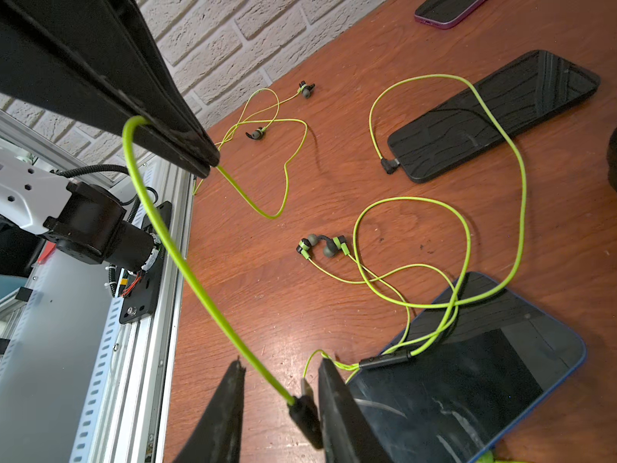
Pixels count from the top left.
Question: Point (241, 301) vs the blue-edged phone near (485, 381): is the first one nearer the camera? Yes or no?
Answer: no

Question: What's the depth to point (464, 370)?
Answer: 17.4 centimetres

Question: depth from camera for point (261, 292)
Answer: 28.3 centimetres

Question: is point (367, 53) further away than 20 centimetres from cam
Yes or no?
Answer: yes

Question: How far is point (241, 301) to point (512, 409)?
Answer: 23.1 centimetres

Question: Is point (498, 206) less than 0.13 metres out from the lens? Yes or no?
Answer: no

